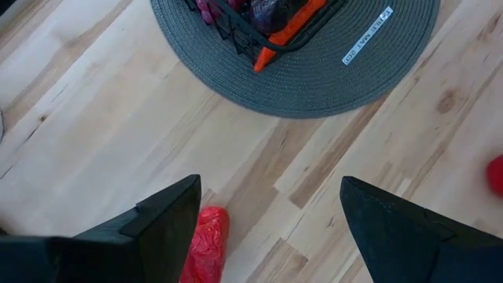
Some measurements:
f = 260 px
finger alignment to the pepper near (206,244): Left 5.3 cm and down 11.0 cm
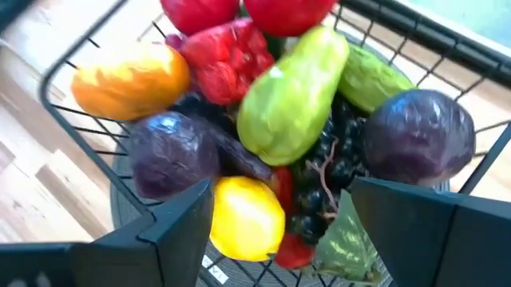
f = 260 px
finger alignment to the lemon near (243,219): Left 2.1 cm and down 4.8 cm
